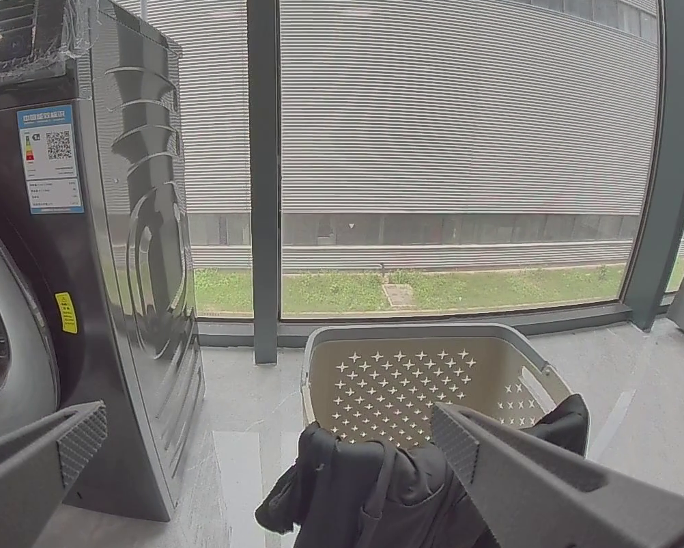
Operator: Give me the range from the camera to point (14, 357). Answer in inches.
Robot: 12.3 in
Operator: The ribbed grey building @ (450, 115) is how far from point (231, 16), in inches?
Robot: 26.0 in
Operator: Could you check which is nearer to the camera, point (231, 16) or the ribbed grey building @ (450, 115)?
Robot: Point (231, 16)
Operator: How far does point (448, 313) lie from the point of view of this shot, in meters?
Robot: 1.234 m
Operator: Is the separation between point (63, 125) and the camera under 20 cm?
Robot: No
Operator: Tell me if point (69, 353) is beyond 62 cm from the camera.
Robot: No
